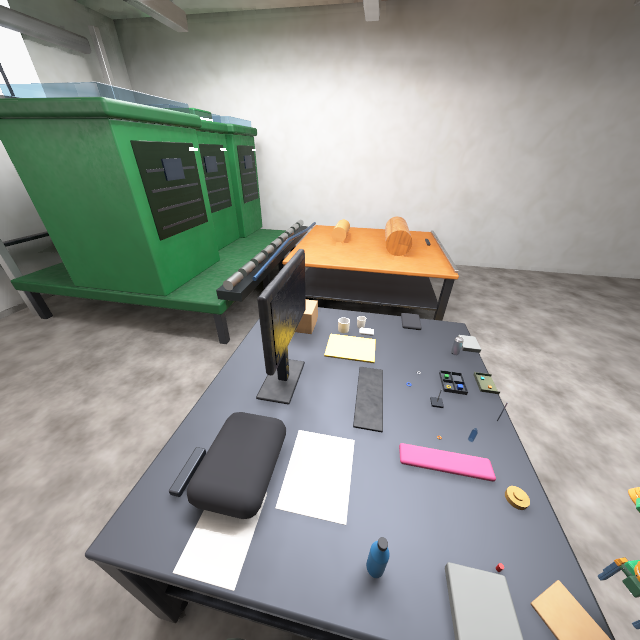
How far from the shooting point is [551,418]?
8.123ft

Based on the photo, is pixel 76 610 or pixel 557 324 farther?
pixel 557 324

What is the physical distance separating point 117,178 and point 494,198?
5.830 meters

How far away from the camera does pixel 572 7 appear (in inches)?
147.74

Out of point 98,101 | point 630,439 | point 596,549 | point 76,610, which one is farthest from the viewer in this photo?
point 630,439

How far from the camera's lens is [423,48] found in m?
4.240

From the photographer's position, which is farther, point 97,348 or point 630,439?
point 97,348

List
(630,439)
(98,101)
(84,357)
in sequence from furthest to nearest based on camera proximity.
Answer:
1. (84,357)
2. (630,439)
3. (98,101)

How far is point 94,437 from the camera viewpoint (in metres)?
2.250

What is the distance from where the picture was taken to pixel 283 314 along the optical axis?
1.234 meters

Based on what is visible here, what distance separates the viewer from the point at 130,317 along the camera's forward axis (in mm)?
3842

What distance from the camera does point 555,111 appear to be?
431.8 cm

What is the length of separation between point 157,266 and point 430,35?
526.3 cm

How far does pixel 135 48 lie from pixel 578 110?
7658mm

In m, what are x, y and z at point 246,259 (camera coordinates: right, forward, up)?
(-1.136, 4.190, 0.935)

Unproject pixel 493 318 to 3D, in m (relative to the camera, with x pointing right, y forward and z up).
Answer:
(2.535, 3.959, 0.022)

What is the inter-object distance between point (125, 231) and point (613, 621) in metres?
4.481

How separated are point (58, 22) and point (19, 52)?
973 millimetres

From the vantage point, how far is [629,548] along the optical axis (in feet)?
5.464

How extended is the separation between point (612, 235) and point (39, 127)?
327.27 inches

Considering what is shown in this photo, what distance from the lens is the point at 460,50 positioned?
13.693 ft

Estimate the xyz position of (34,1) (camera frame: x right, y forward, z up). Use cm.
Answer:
(-394.6, 374.6, 440.2)

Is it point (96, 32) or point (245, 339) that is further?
point (96, 32)
